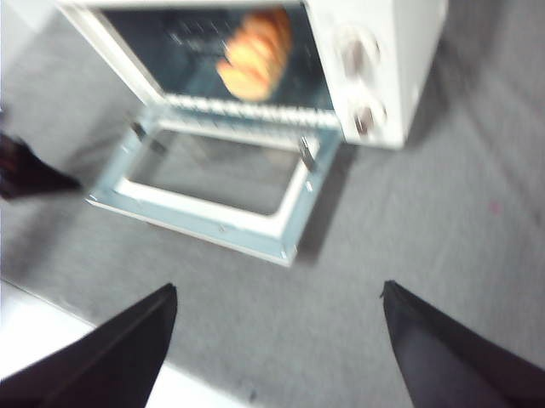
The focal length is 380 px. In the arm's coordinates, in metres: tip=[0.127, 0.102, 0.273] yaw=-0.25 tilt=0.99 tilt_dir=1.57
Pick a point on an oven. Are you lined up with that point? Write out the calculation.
Oven: pixel (384, 51)
Where the gripper would land if it went straight down: (387, 394)
Gap right in the image ≈ 0.050 m
Gap up in the image ≈ 0.223 m
Image right, in the arm's axes = (cos(yaw), sin(yaw)) = (cos(-0.25), sin(-0.25)) = (0.969, -0.247)
Image up, in the arm's axes = (-sin(yaw), cos(yaw)) = (0.247, 0.969)
Move = gap right × image right + gap up × image up = 0.050 × (0.969, -0.247) + 0.223 × (0.247, 0.969) = (0.104, 0.204) m
Goal = tip + move = (0.127, 0.102) + (0.104, 0.204) = (0.231, 0.306) m
Distance to move = √(0.104² + 0.204²) = 0.229 m
Lined up (within 0.02 m)? 0.229 ≥ 0.02, so no
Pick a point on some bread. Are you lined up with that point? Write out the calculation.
Bread: pixel (251, 55)
Where the gripper would land if it went straight down: (387, 394)
Gap right in the image ≈ -0.075 m
Gap up in the image ≈ 0.300 m
Image right, in the arm's axes = (cos(yaw), sin(yaw)) = (cos(-0.25), sin(-0.25)) = (0.969, -0.247)
Image up, in the arm's axes = (-sin(yaw), cos(yaw)) = (0.247, 0.969)
Move = gap right × image right + gap up × image up = -0.075 × (0.969, -0.247) + 0.300 × (0.247, 0.969) = (0.001, 0.309) m
Goal = tip + move = (0.127, 0.102) + (0.001, 0.309) = (0.128, 0.411) m
Distance to move = √(0.001² + 0.309²) = 0.309 m
Lined up (within 0.02 m)? 0.309 ≥ 0.02, so no
